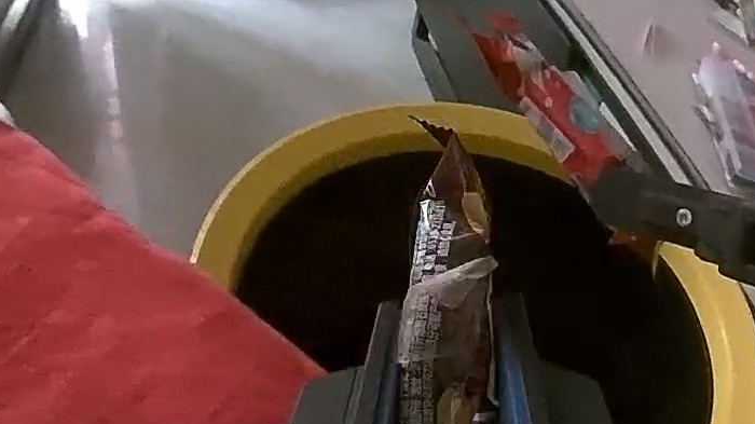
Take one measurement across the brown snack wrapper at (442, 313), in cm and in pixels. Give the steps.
True size ≈ 1.4 cm
Edge pixels: (403, 313), (489, 314)
Size in the image = √((489 − 403)² + (314 − 313)²) = 86 px
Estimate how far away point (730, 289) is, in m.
0.320
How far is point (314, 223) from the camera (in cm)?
34.4
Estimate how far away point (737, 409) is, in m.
0.272
